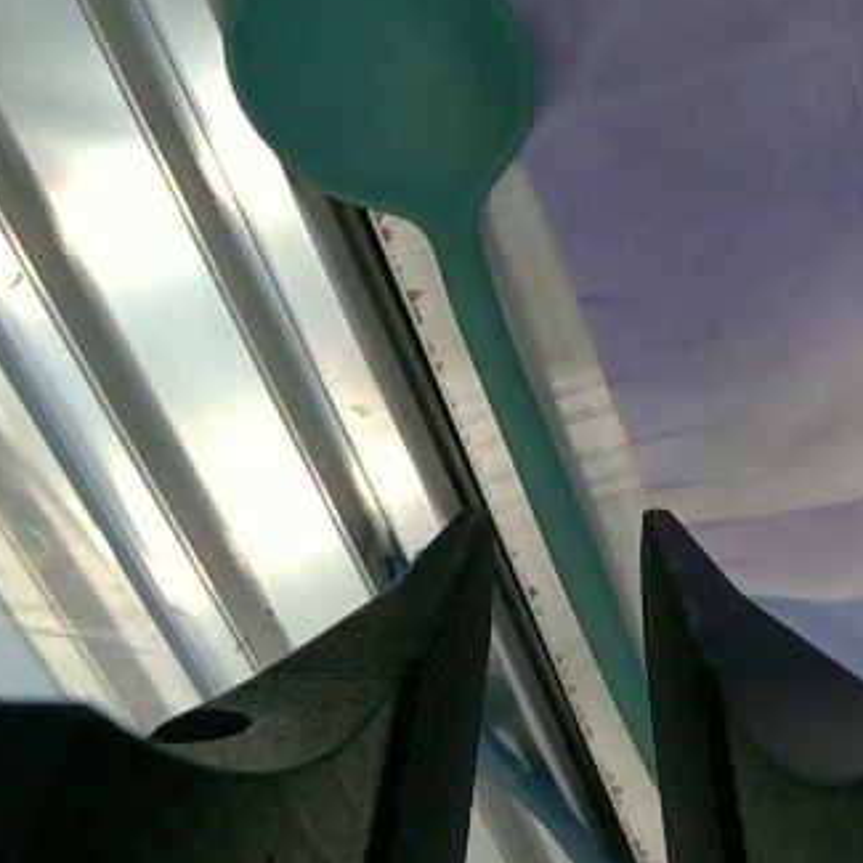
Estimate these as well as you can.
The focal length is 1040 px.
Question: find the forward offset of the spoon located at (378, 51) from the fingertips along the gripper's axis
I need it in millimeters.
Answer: 47 millimeters ahead.

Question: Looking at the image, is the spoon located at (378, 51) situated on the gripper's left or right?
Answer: Going by the photo, left.

